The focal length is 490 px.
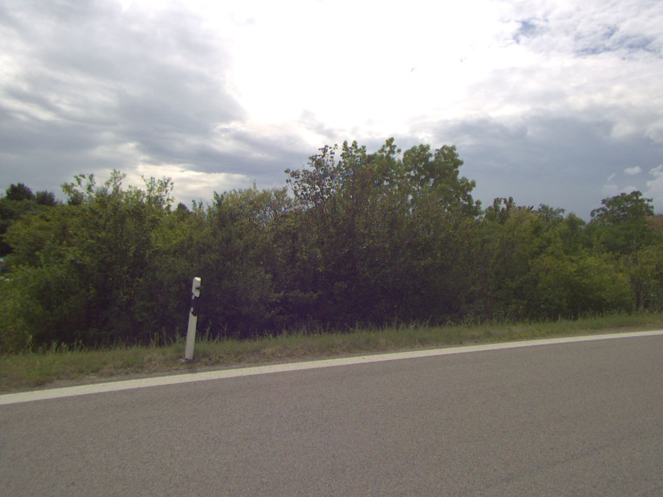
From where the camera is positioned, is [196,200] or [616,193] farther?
[616,193]

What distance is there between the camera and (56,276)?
10.6 metres

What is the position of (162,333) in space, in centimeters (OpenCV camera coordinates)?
(-406, 196, 1138)

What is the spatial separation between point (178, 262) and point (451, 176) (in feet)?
53.3

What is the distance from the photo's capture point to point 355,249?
43.6ft

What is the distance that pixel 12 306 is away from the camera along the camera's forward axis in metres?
10.5

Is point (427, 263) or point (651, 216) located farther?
point (651, 216)

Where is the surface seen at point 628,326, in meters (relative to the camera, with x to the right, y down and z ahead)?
(5.89, 1.50, 10.27)

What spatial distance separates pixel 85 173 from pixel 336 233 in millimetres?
7454

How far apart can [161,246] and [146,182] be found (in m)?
1.87

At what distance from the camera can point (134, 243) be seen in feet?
38.0

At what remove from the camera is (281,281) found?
13014 mm

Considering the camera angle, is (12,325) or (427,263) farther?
(427,263)

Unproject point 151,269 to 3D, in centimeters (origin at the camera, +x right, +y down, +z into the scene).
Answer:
(-418, 46, 1100)

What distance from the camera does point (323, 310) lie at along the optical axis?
528 inches

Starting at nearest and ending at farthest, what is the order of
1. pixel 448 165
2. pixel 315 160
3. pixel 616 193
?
pixel 315 160 → pixel 448 165 → pixel 616 193

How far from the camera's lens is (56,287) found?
35.4ft

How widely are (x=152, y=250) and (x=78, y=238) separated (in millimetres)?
2462

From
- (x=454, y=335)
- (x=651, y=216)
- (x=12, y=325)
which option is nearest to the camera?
(x=454, y=335)

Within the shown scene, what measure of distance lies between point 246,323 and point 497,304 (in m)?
9.52

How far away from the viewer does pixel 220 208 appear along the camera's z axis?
1677 cm

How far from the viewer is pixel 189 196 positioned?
2421cm

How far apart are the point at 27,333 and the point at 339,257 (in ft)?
25.5
